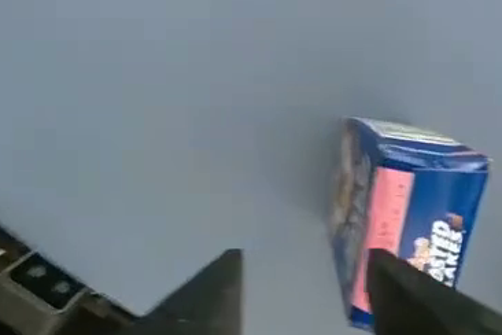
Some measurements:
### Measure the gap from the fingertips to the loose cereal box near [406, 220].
6.3 centimetres.

